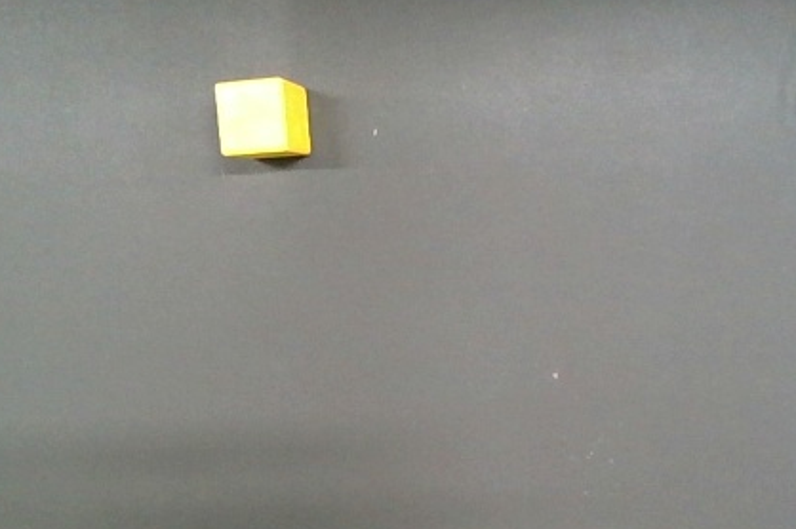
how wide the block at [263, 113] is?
6.4cm
